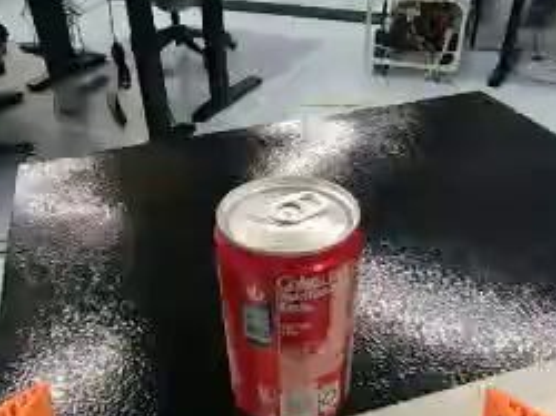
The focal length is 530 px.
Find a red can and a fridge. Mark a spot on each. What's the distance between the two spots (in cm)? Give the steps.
Red can: at (288, 312), depth ~ 19.8 cm
Fridge: at (514, 232), depth ~ 36.5 cm
Gap in the image plane ~ 16.9 cm
Depth gap = 36.5 - 19.8 = 16.7 cm
Total distance = sqrt(gap in the image plane**2 + depth gap**2) = sqrt(16.9**2 + 16.7**2) = 23.8 cm
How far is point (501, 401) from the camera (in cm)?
16.8
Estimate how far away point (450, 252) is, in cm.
35.0
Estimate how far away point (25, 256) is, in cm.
35.6
